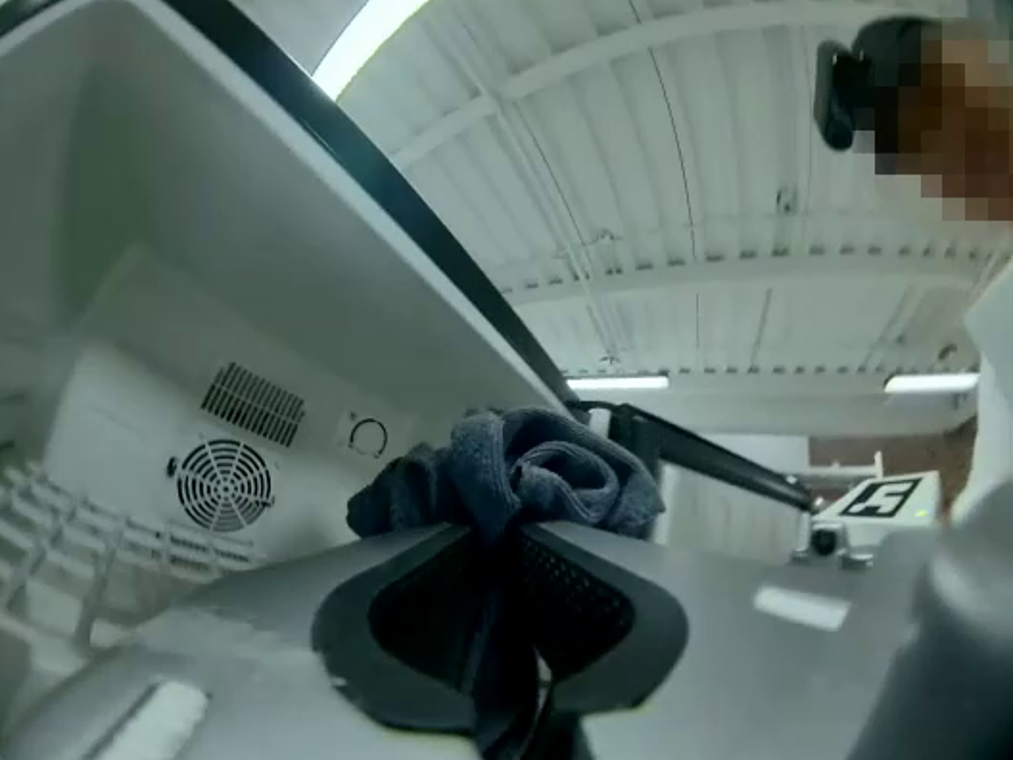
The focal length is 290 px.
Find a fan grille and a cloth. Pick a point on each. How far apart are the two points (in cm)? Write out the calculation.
Fan grille: pixel (225, 486), depth ~ 18.7 cm
Cloth: pixel (515, 476), depth ~ 10.3 cm
Difference across the image ~ 23.6 cm
Depth difference = 18.7 - 10.3 = 8.4 cm
Total distance = sqrt(difference across the image**2 + depth difference**2) = sqrt(23.6**2 + 8.4**2) = 25.1 cm
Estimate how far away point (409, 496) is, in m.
0.10
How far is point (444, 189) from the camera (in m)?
1.92
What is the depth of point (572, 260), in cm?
207.4
